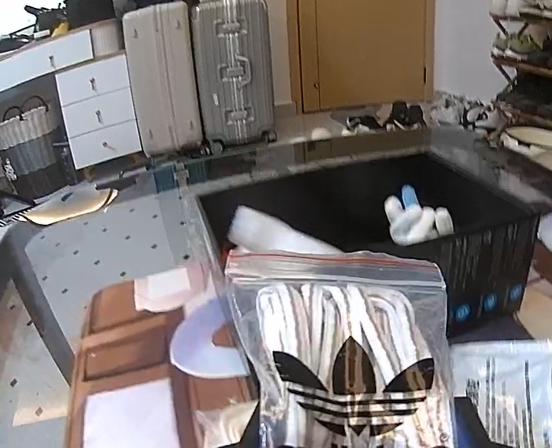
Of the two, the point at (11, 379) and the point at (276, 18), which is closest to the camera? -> the point at (11, 379)
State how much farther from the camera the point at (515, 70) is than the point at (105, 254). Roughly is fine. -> 146 centimetres
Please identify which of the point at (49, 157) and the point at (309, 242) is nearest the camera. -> the point at (309, 242)
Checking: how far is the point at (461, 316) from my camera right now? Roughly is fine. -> 23 centimetres
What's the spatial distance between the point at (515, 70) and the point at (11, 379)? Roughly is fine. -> 226 centimetres
